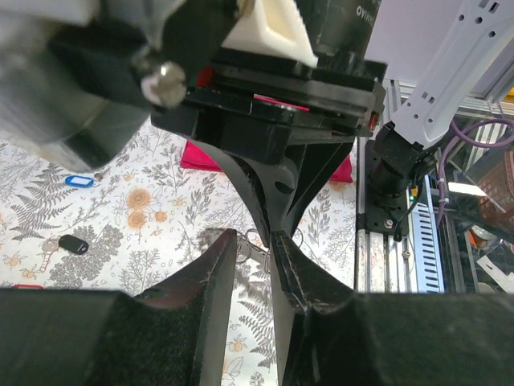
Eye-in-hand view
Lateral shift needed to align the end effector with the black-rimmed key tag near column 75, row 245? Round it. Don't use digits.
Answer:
left: eleven inches
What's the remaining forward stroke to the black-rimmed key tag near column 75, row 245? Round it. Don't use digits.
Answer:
seven inches
